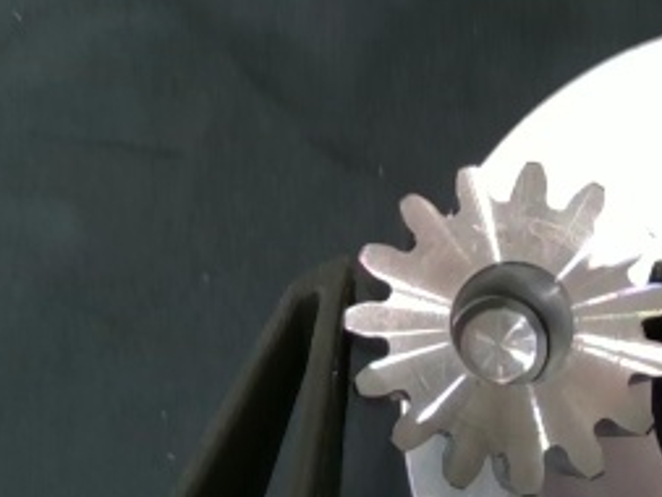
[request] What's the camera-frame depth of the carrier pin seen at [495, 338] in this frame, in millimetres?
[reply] roughly 103 mm
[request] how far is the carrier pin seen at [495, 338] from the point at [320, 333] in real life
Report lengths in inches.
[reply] roughly 0.8 in
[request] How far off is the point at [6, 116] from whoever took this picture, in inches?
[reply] roughly 6.8 in
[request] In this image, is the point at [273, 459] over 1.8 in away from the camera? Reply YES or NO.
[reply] YES
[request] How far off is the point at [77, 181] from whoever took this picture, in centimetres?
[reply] roughly 17.0 cm
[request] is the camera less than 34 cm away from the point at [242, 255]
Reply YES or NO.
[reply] YES
